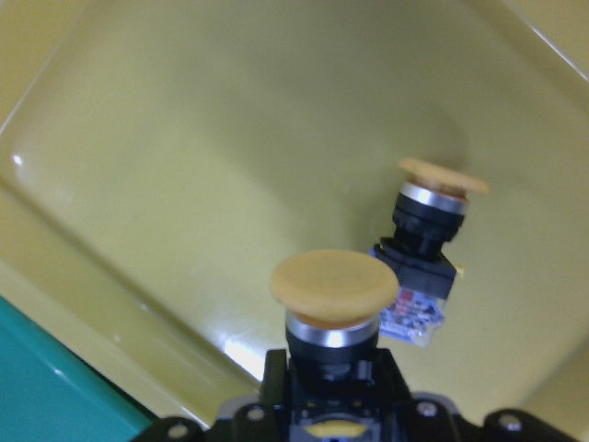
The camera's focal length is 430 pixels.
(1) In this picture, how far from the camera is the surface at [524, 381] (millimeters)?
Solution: 216 mm
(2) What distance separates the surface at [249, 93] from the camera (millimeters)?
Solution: 199 mm
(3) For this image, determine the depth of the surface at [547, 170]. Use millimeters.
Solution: 200 mm
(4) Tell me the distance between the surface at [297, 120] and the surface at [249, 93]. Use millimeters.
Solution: 25 mm
